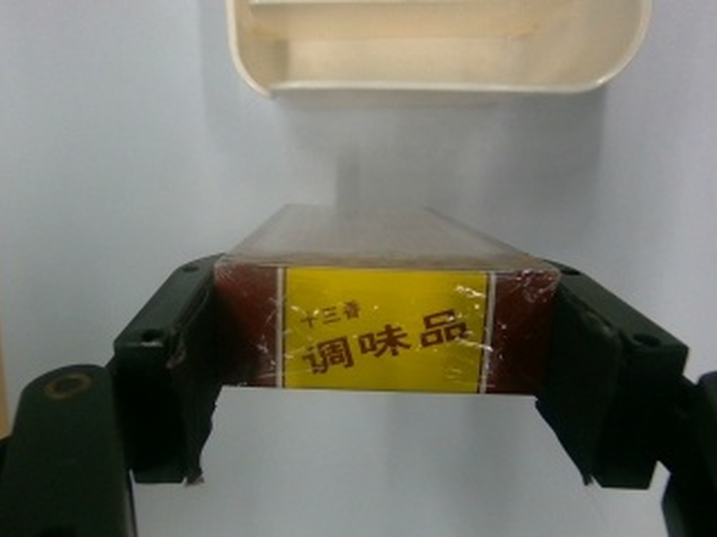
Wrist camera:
### How far is the flat cellophane-wrapped red-and-yellow seasoning box at <388, 325> located from the spot at pixel <567, 39>? Use mm.
Just about 174 mm.

### What's the range from the camera to the spot at pixel <619, 283>? Use mm.
The spot at pixel <619, 283> sits about 273 mm away.

### For the log: distance between the spot at pixel <518, 421> and the spot at pixel <498, 30>? Use mm.
The distance is about 210 mm.

### Is the flat cellophane-wrapped red-and-yellow seasoning box at <388, 325> set back farther from the camera than the spot at pixel <567, 39>?
no

### Which would the camera see as farther away: the spot at pixel <498, 30> or the spot at pixel <243, 66>?
The spot at pixel <498, 30> is farther.

### How far back from the lens is the spot at pixel <292, 274>? Use mm.
Roughly 74 mm from the viewpoint.

